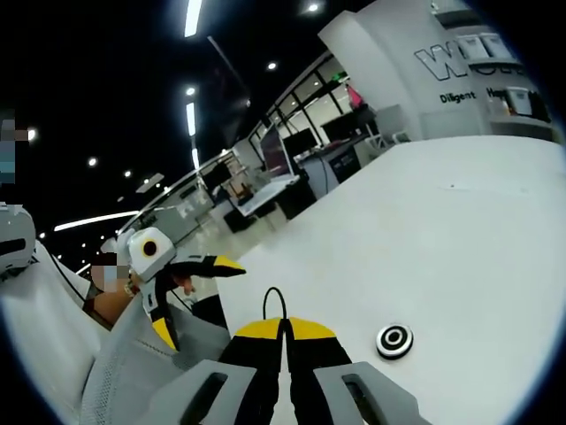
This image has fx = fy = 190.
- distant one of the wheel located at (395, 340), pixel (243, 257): pixel (243, 257)
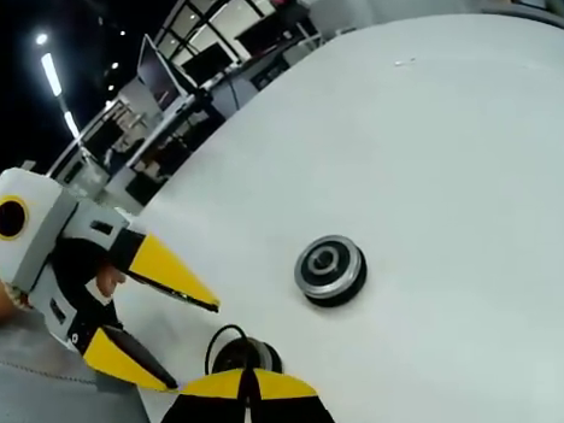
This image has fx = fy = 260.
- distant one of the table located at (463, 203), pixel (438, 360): table located at (463, 203)
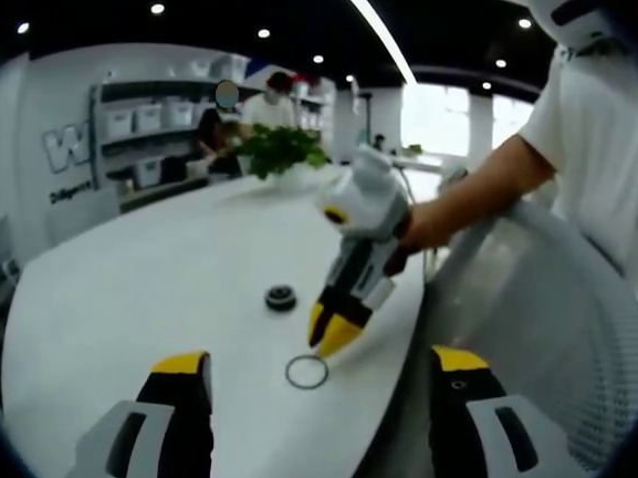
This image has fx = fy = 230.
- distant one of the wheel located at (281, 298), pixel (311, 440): wheel located at (281, 298)
